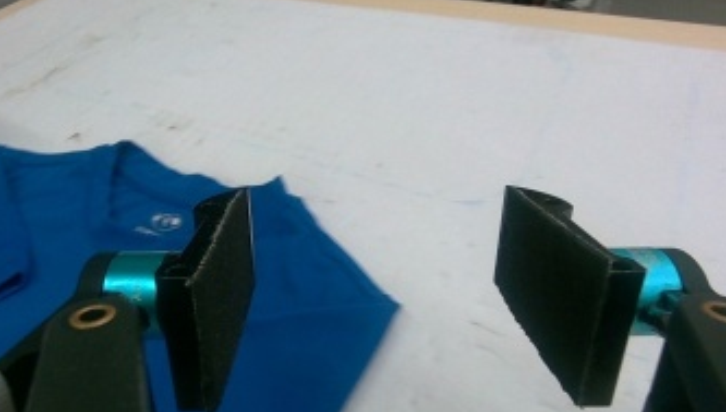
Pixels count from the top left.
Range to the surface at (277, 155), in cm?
29.4 cm

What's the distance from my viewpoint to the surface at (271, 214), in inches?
9.3 in

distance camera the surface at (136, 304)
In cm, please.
7.5 cm

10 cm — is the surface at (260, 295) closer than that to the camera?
no

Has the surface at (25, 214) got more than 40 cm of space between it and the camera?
no

